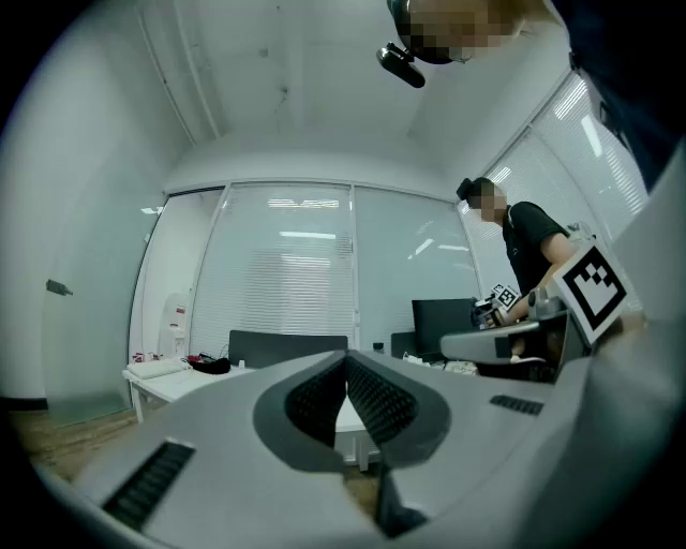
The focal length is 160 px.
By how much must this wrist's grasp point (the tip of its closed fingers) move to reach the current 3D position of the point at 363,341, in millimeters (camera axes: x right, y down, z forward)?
(134, 401, 932)

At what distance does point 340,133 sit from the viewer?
171.4 cm

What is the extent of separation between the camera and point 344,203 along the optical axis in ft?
4.597

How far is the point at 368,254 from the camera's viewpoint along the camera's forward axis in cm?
125.1

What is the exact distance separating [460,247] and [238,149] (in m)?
2.720

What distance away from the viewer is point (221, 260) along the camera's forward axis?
1094 millimetres

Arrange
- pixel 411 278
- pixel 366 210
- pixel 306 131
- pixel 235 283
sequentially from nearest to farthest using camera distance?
1. pixel 235 283
2. pixel 411 278
3. pixel 366 210
4. pixel 306 131

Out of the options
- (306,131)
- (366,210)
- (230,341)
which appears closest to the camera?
(230,341)

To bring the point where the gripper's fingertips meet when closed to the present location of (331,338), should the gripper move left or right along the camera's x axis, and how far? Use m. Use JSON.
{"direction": "left", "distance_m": 0.080}

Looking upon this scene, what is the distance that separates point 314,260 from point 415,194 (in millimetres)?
1282

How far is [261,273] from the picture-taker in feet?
3.633

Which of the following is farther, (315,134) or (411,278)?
(315,134)

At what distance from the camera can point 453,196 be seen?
1.593m

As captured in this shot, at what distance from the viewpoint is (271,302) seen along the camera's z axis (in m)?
1.056

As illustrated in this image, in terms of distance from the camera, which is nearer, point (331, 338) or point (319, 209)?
point (331, 338)

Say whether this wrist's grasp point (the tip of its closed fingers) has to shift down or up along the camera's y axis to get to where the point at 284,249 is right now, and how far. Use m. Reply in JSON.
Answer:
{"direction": "up", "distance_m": 0.246}

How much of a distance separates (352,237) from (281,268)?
602mm

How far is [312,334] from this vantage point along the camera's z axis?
103.0 cm

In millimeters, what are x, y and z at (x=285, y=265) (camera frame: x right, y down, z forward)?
(-421, -67, 1153)

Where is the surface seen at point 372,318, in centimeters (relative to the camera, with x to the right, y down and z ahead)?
(20.7, 31.3, 109.8)

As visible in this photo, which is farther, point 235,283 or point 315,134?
point 315,134

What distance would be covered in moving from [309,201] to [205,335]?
4.479 ft

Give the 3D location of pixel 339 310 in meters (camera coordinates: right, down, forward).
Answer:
(-0.025, 0.249, 1.100)

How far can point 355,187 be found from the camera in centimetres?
146.5

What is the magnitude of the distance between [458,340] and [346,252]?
3.677ft

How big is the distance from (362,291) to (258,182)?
140.1 cm

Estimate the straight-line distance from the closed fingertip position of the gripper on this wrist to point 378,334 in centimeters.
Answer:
105.4
